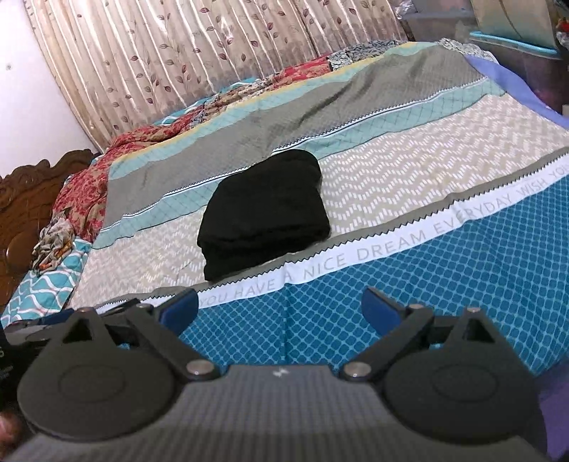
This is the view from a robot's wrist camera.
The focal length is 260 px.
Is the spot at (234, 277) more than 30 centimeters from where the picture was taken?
Yes
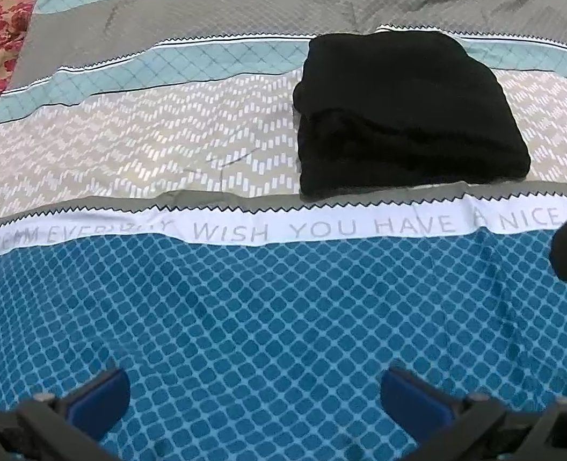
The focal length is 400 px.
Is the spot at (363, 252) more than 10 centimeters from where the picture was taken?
Yes
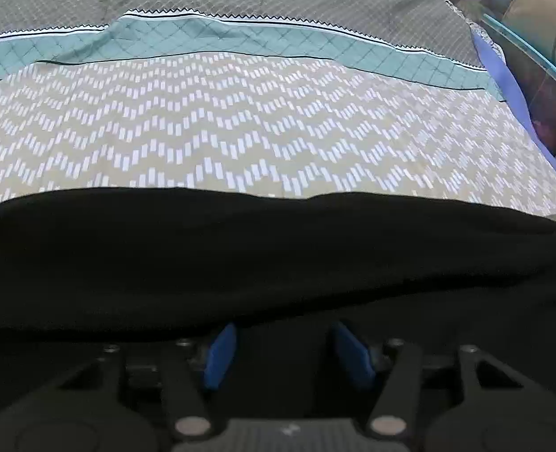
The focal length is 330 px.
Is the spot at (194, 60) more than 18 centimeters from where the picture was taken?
Yes
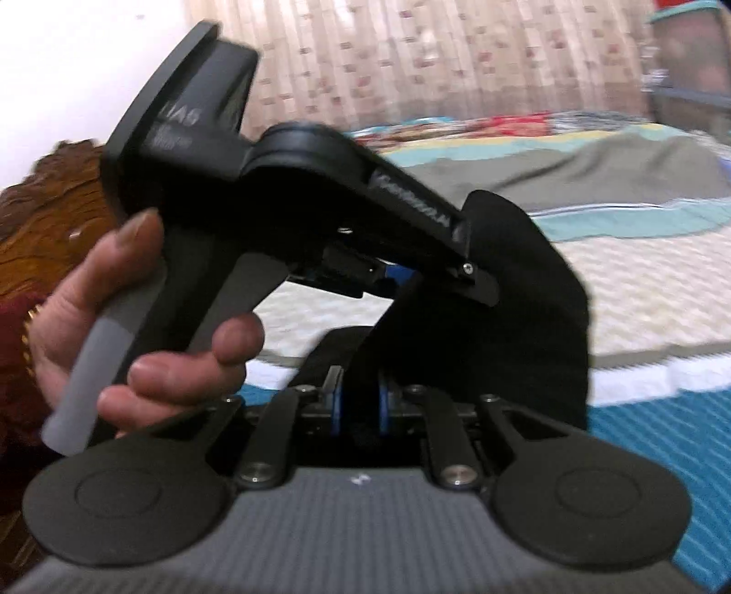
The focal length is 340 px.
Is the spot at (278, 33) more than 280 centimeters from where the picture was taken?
No
